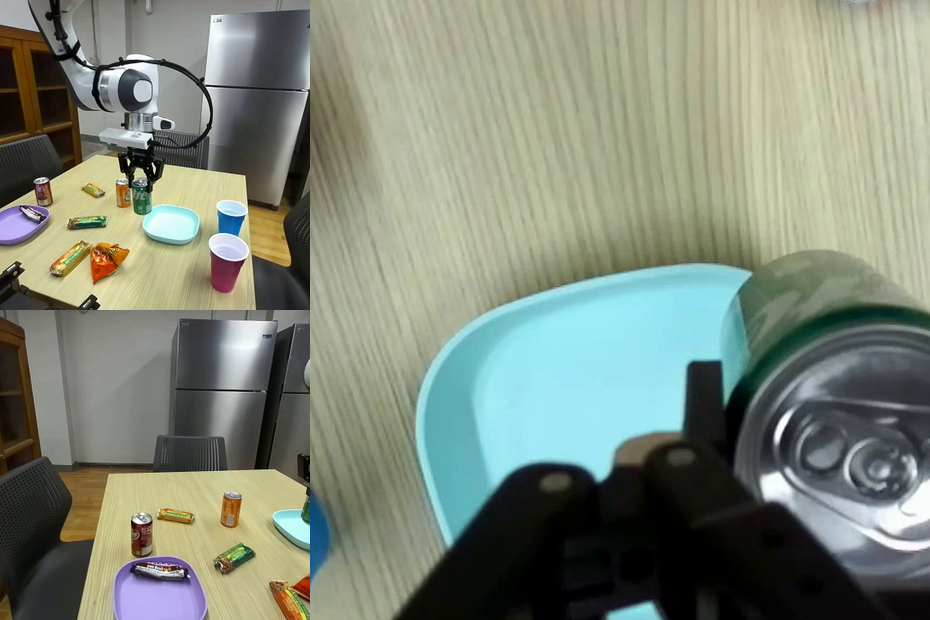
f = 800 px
How far does the turquoise tray at column 566, row 380 sit from the spot at column 640, row 387?
Answer: 3 centimeters.
How far does the spot at column 604, row 256 sit from the spot at column 628, row 248?
Answer: 1 centimeter.
How far does the spot at column 778, row 532 sit from the spot at column 707, row 182?
Answer: 25 centimeters.
How far does the spot at column 675, row 276 sit from the spot at column 369, row 510?
Answer: 19 centimeters.
